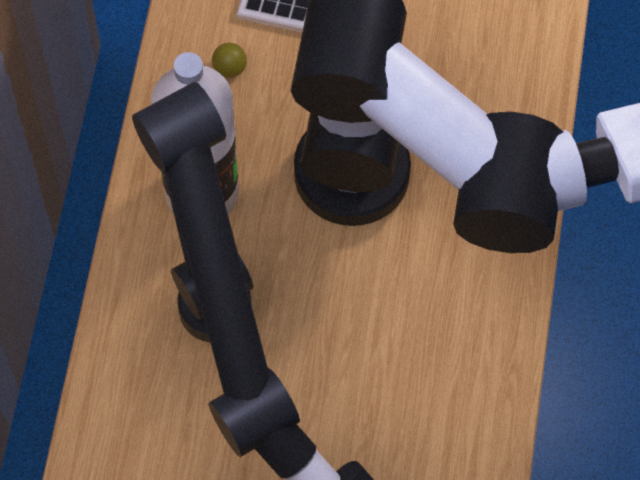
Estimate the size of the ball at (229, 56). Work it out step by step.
Physical size: about 4.1 cm
Opposite edges: (229, 43), (229, 77)
Apparent size = 77 - 43 = 34 px
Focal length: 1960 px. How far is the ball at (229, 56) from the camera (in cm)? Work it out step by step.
Distance = focal length * physical size / apparent size = 1960 * 4.1 / 34 = 236.4 cm
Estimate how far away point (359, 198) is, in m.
2.29
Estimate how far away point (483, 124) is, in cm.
203.4
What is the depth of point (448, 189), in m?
2.33
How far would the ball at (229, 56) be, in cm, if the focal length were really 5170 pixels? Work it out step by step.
Distance = focal length * physical size / apparent size = 5170 * 4.1 / 34 = 623.4 cm
